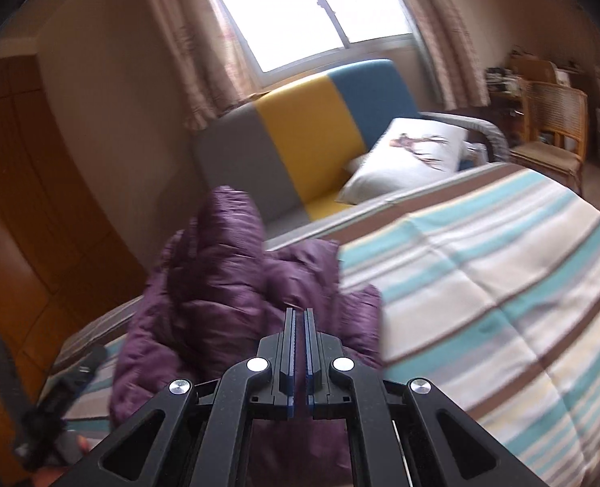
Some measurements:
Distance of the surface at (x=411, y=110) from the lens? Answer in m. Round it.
1.03 m

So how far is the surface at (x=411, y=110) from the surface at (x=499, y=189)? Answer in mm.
906 mm

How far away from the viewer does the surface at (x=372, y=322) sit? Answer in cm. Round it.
23 cm

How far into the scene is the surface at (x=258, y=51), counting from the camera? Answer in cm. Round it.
112 cm

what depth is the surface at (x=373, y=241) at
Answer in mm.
379 mm

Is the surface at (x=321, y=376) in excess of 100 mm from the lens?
No

